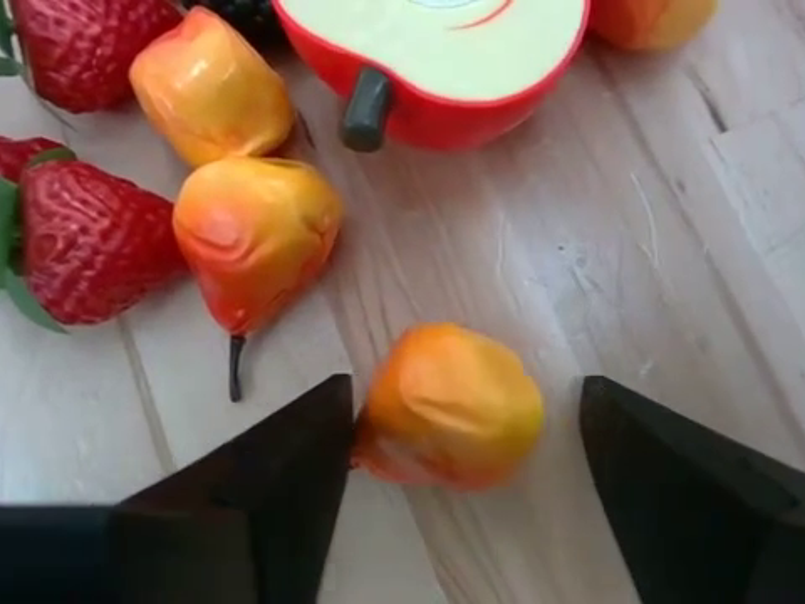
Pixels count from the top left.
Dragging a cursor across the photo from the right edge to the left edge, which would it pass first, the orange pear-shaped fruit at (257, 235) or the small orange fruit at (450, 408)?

the small orange fruit

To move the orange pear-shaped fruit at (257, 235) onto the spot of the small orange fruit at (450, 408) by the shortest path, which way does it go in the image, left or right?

right

